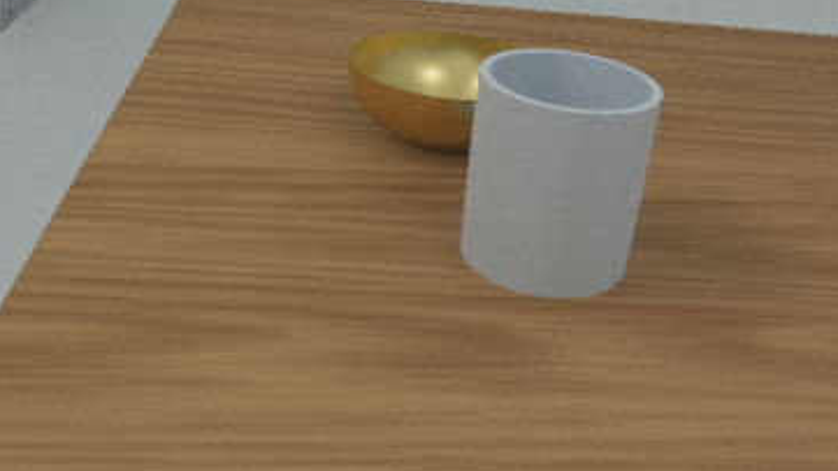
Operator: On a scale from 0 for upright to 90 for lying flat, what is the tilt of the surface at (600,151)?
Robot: 0°
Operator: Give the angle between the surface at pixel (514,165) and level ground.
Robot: 90°
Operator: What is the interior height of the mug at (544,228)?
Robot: 0.082 m
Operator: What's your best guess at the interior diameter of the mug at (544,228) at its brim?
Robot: 0.074 m
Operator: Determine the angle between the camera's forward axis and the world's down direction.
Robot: 61°
